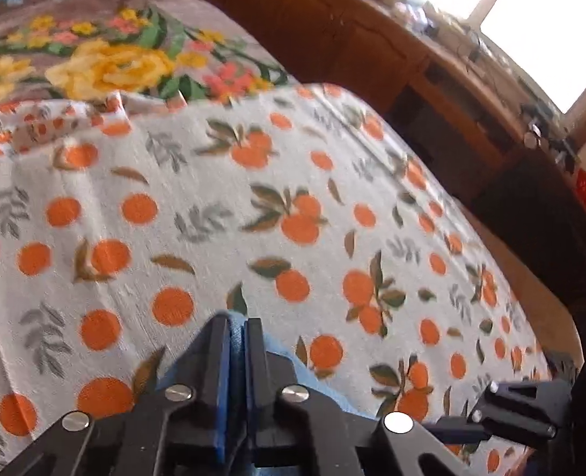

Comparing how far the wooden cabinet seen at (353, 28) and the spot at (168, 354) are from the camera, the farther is the wooden cabinet seen at (353, 28).
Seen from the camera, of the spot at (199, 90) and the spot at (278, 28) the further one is the spot at (278, 28).
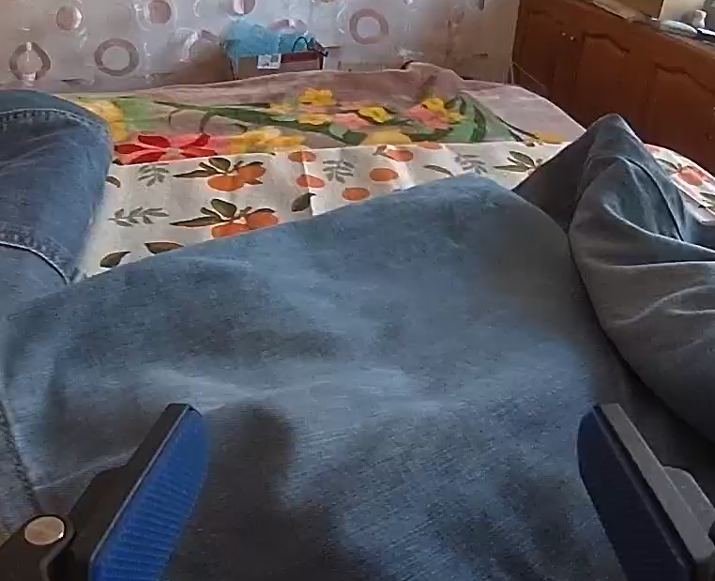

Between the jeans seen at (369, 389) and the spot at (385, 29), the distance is 2.065 m.
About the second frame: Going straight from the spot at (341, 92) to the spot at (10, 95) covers 1.048 m.
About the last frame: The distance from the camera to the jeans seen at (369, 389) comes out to 0.195 m.
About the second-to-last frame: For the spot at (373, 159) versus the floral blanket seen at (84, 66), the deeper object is the floral blanket seen at (84, 66).
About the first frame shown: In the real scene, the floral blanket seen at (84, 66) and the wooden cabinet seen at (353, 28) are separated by 1.030 m, point to point.
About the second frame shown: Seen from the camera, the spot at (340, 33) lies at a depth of 1.969 m.
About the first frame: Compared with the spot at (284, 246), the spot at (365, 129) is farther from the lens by 0.121 m.
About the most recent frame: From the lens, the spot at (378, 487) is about 0.160 m away.
